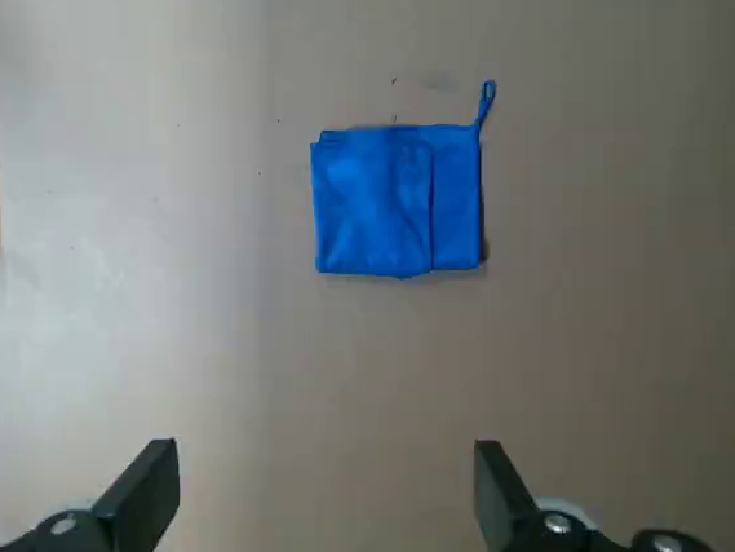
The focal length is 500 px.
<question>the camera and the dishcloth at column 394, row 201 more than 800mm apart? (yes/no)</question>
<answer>no</answer>
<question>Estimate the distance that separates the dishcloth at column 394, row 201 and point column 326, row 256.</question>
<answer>around 91mm</answer>
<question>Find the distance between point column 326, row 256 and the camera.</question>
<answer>around 522mm</answer>
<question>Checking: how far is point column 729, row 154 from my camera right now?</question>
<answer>around 499mm</answer>
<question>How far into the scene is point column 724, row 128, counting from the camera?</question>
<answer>around 494mm</answer>
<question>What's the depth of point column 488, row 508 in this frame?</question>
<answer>around 123mm</answer>
